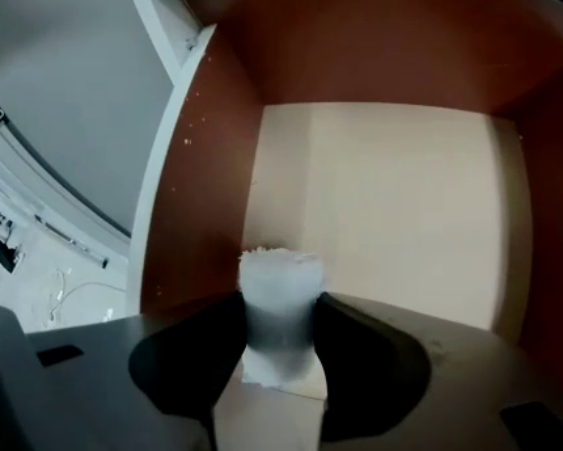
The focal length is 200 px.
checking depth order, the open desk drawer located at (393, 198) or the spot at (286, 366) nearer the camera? the spot at (286, 366)
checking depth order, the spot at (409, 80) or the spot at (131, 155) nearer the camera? the spot at (409, 80)
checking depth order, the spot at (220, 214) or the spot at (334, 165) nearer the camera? the spot at (220, 214)
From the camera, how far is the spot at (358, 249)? 15.4 cm
